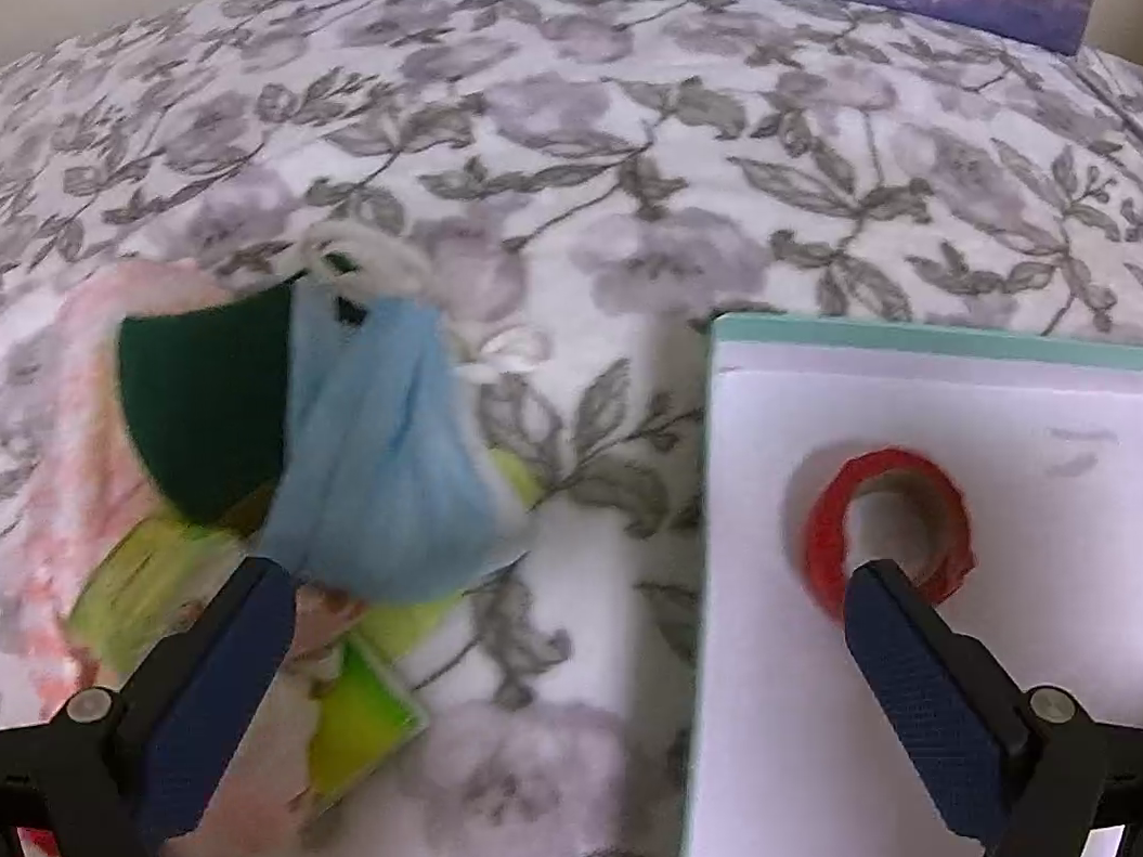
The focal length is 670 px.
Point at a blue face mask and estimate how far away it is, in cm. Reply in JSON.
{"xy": [390, 504], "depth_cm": 16.3}
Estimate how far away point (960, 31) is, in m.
0.351
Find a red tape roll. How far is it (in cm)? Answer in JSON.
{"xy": [920, 480], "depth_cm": 19.0}
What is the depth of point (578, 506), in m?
0.213
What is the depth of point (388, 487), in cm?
16.3
